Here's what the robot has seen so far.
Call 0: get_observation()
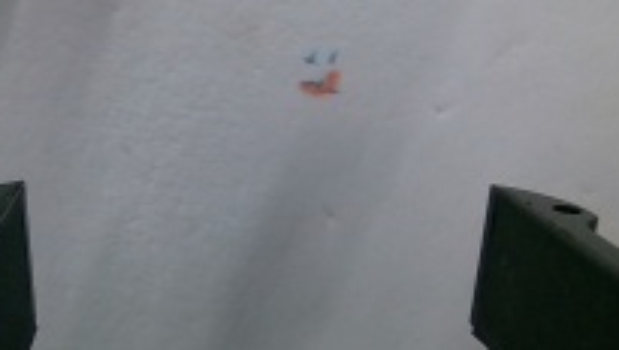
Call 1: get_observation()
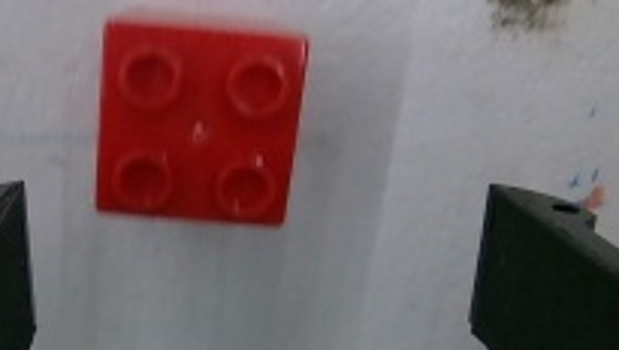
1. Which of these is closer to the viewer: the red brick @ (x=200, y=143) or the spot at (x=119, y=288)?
the red brick @ (x=200, y=143)
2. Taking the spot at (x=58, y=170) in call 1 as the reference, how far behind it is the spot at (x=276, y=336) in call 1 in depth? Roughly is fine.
22 mm
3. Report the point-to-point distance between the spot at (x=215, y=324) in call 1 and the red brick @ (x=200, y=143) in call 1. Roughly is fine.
63 mm
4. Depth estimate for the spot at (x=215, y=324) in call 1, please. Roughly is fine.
154 mm
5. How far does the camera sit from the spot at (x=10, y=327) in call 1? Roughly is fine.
85 mm
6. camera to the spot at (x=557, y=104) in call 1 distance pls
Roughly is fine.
157 mm
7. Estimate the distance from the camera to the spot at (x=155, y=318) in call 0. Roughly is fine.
159 mm
